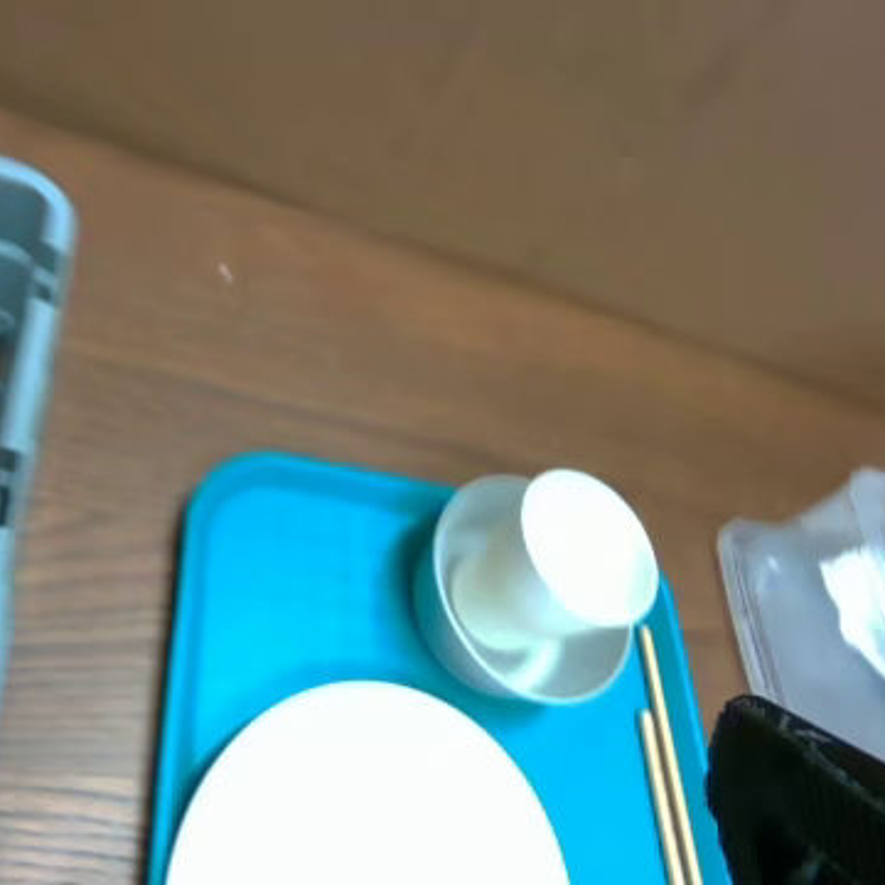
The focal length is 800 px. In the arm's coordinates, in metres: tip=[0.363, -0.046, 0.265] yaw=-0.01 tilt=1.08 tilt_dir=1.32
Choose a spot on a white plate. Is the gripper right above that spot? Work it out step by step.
White plate: pixel (365, 787)
Going straight down, the gripper lands at: (42, 878)
Gap right in the image ≈ 0.134 m
Gap up in the image ≈ 0.041 m
Image right, in the arm's axes = (cos(yaw), sin(yaw)) = (cos(-0.01), sin(-0.01)) = (1.000, -0.010)
Image up, in the arm's axes = (-sin(yaw), cos(yaw)) = (0.010, 1.000)
Move = gap right × image right + gap up × image up = 0.134 × (1.000, -0.010) + 0.041 × (0.010, 1.000) = (0.134, 0.040) m
New position = tip + move = (0.363, -0.046) + (0.134, 0.040) = (0.497, -0.006) m
Distance to move = √(0.134² + 0.040²) = 0.140 m
Lined up (within 0.02 m)? 0.140 ≥ 0.02, so no
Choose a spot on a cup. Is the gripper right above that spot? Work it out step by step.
Cup: pixel (556, 578)
Going straight down, the gripper lands at: (42, 878)
Gap right in the image ≈ 0.190 m
Gap up in the image ≈ 0.121 m
Image right, in the arm's axes = (cos(yaw), sin(yaw)) = (cos(-0.01), sin(-0.01)) = (1.000, -0.010)
Image up, in the arm's axes = (-sin(yaw), cos(yaw)) = (0.010, 1.000)
Move = gap right × image right + gap up × image up = 0.190 × (1.000, -0.010) + 0.121 × (0.010, 1.000) = (0.191, 0.119) m
New position = tip + move = (0.363, -0.046) + (0.191, 0.119) = (0.554, 0.073) m
Distance to move = √(0.191² + 0.119²) = 0.225 m
Lined up (within 0.02 m)? 0.225 ≥ 0.02, so no
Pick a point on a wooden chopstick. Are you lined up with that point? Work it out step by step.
Wooden chopstick: pixel (650, 652)
Going straight down, the gripper lands at: (42, 878)
Gap right in the image ≈ 0.322 m
Gap up in the image ≈ 0.129 m
Image right, in the arm's axes = (cos(yaw), sin(yaw)) = (cos(-0.01), sin(-0.01)) = (1.000, -0.010)
Image up, in the arm's axes = (-sin(yaw), cos(yaw)) = (0.010, 1.000)
Move = gap right × image right + gap up × image up = 0.322 × (1.000, -0.010) + 0.129 × (0.010, 1.000) = (0.323, 0.126) m
New position = tip + move = (0.363, -0.046) + (0.323, 0.126) = (0.686, 0.080) m
Distance to move = √(0.323² + 0.126²) = 0.347 m
Lined up (within 0.02 m)? 0.347 ≥ 0.02, so no
